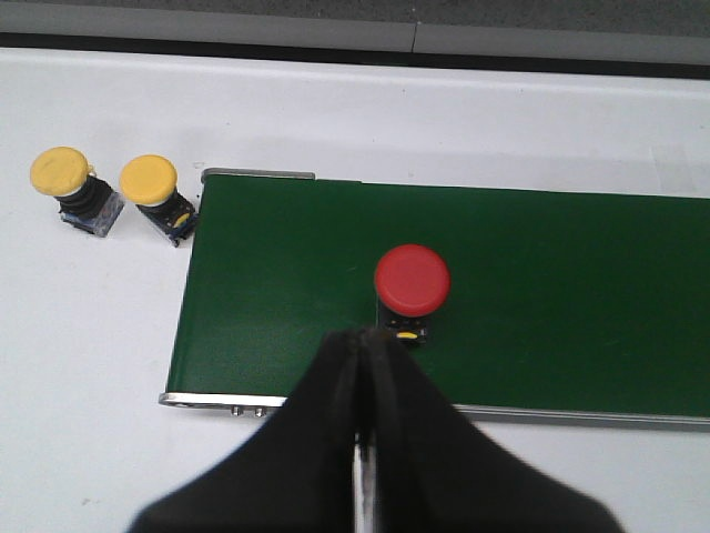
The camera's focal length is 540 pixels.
the yellow button near x=149, y=178 width: 3.6 cm
the yellow button near x=149, y=178 depth: 37.0 cm
